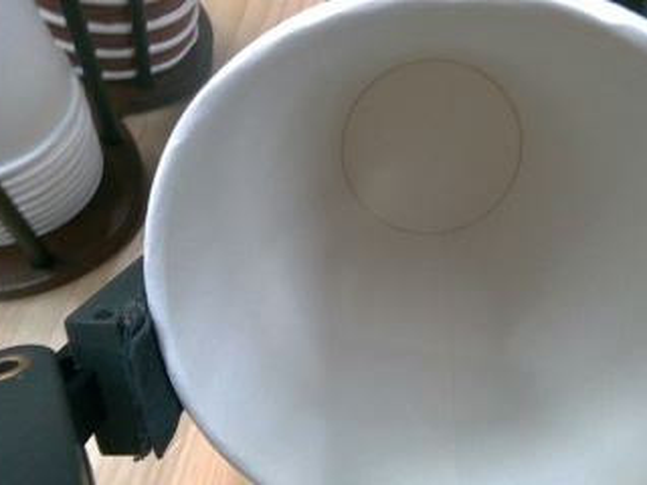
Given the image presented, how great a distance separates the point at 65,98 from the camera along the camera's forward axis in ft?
0.530

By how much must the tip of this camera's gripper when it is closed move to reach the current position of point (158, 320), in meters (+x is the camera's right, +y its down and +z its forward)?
(-0.043, 0.009, -0.048)

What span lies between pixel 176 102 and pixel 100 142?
52 mm

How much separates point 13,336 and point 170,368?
156 mm

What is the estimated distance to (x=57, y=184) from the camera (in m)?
0.174

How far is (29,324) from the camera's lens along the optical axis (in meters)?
0.185

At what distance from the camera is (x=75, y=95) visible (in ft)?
0.549

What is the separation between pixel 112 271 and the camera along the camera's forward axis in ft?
0.658

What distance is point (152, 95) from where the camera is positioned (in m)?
0.234

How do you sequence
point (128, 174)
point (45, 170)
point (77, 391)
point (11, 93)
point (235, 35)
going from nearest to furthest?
point (77, 391) < point (11, 93) < point (45, 170) < point (128, 174) < point (235, 35)

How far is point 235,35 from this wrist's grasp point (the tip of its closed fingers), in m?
0.228

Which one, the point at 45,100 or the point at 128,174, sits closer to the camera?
the point at 45,100

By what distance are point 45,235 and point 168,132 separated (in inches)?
3.16

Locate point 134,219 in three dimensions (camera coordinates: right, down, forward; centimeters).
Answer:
(-8.6, -1.1, 20.9)

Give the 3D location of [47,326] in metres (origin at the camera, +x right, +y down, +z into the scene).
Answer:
(-0.110, 0.034, 0.186)

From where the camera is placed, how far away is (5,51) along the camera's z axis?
0.132 meters

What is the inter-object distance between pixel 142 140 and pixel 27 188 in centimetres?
7.8

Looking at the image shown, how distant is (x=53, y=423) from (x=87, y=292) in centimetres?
16.5

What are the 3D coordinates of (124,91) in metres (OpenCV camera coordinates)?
(-0.099, -0.075, 0.229)

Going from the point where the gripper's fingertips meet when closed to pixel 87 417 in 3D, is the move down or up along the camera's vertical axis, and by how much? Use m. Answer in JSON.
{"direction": "down", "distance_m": 0.020}

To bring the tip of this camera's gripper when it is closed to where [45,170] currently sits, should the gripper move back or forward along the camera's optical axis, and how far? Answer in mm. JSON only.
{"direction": "forward", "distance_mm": 53}

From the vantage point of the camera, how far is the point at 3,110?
139mm

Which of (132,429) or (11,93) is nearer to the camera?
(132,429)

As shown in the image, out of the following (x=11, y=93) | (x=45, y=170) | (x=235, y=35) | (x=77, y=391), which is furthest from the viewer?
(x=235, y=35)

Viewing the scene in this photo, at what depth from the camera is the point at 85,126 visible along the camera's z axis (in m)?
0.179

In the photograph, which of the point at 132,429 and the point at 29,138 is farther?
the point at 29,138

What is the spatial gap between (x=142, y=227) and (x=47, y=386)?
0.170m
